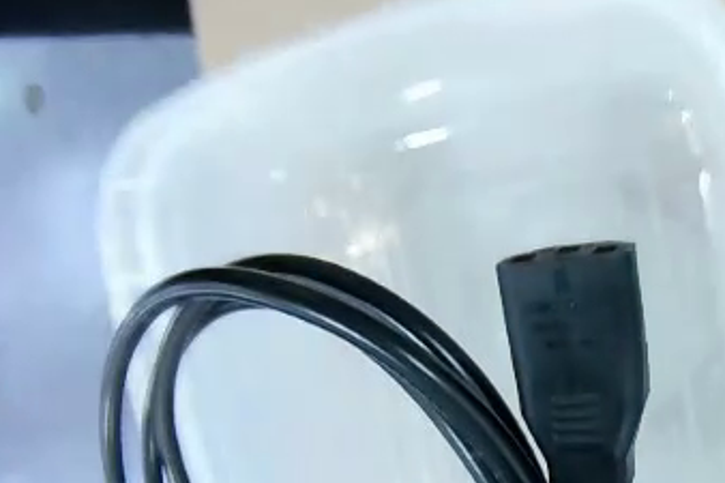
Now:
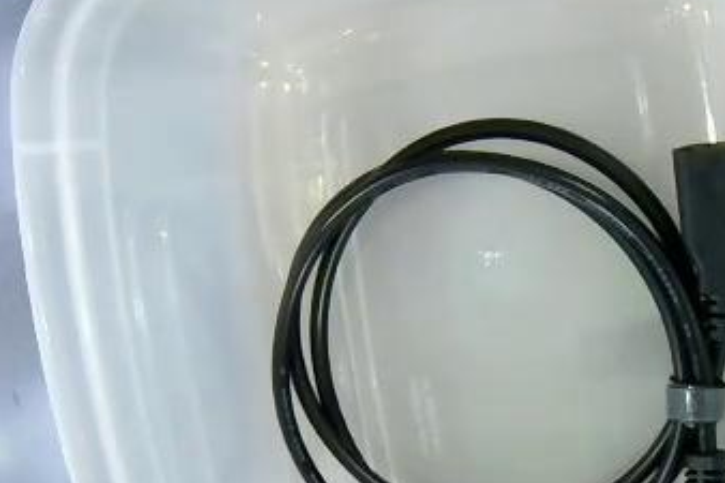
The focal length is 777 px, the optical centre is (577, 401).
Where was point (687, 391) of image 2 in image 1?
moved
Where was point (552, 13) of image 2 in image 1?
[480, 117]
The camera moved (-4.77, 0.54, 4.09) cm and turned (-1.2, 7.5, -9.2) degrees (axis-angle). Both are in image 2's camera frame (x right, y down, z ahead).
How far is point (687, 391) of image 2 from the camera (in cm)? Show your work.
In image 1: it moved, so can't triangulate
Depth ≈ 23.7 cm
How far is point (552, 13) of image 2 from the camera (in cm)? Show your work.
In image 1: (480, 117)
Lens distortion: too large to triangulate
Depth ≈ 23.8 cm
